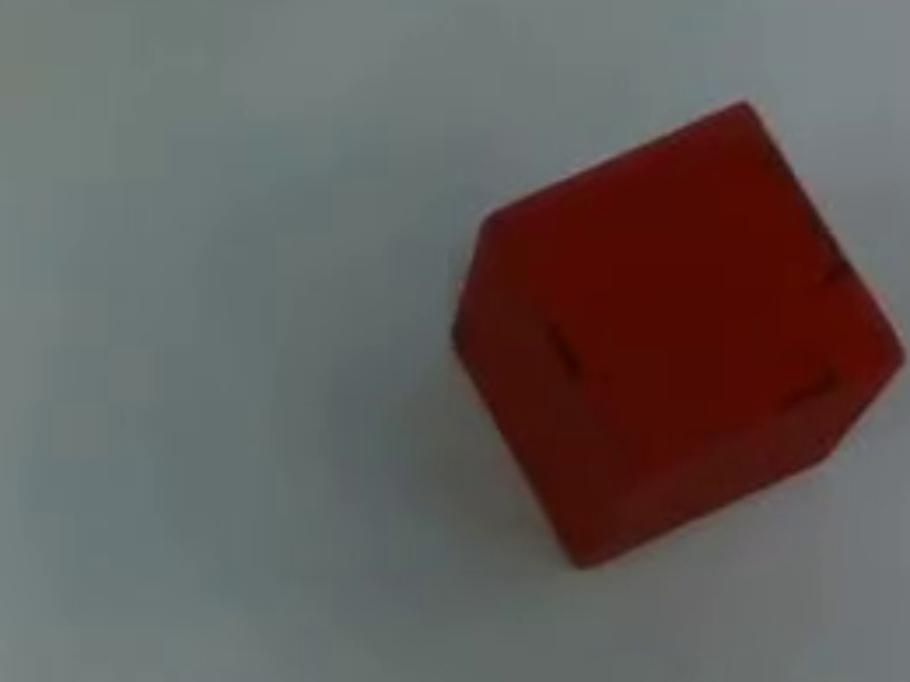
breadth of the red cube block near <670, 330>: 6.7 centimetres
